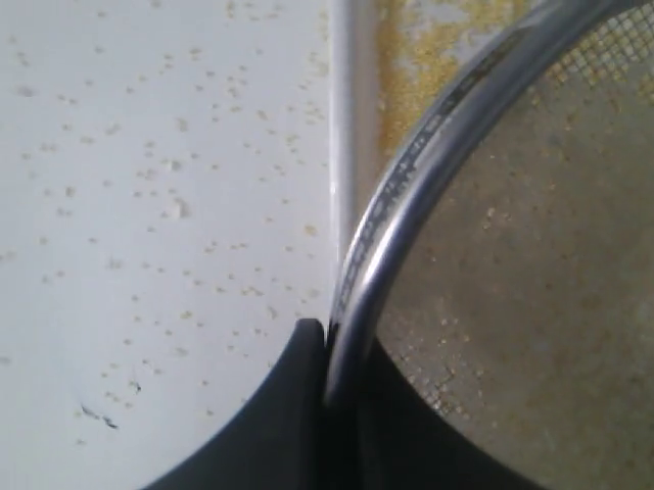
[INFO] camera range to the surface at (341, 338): 0.09 metres.
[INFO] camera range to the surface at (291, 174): 0.18 metres.
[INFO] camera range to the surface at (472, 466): 0.06 metres.
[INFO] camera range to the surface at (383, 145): 0.18 metres.
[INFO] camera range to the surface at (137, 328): 0.18 metres.
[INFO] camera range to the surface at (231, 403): 0.19 metres.
